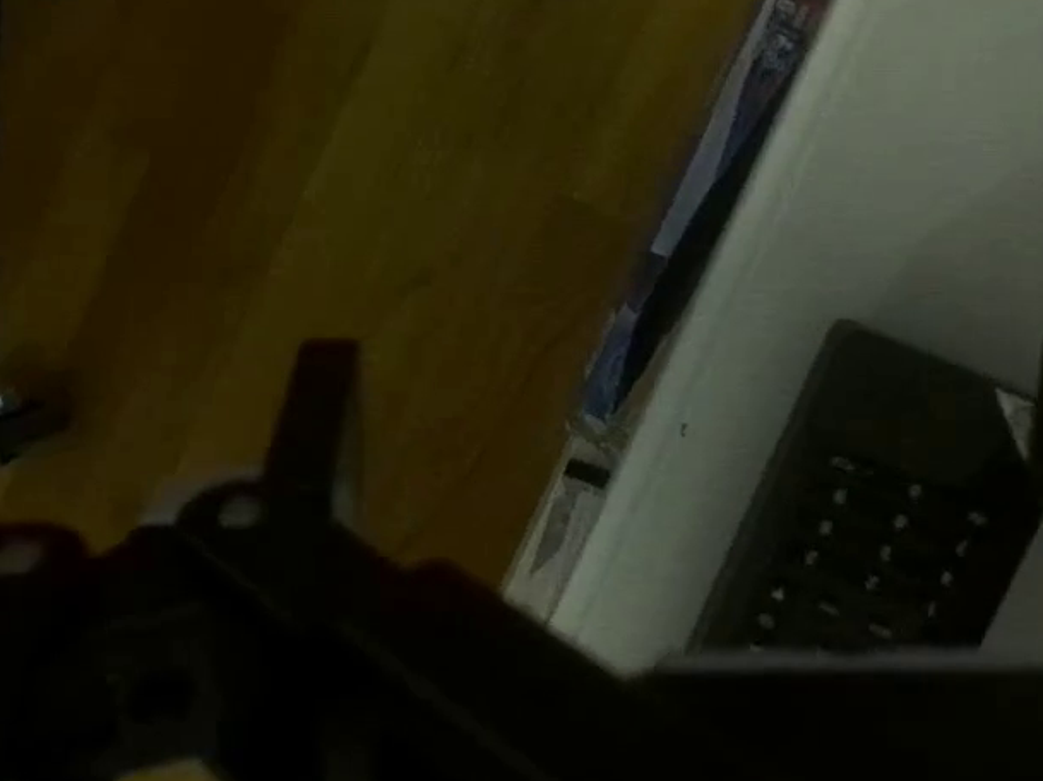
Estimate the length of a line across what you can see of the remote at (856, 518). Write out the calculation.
Physical span ≈ 5.7 cm
Endpoints: (765, 478), (1008, 585)
Span in the image = √((1008 - 765)² + (585 - 478)²) = 266 px
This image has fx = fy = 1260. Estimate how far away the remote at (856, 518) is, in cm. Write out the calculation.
Depth = focal length × physical span / span in the image = 1260 × 5.7 / 266 = 27.0 cm
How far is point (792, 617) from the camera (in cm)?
27.2
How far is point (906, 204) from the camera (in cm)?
28.0
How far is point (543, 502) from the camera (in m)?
0.792
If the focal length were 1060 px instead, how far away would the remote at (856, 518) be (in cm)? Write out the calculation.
Depth = focal length × physical span / span in the image = 1060 × 5.7 / 266 = 22.7 cm
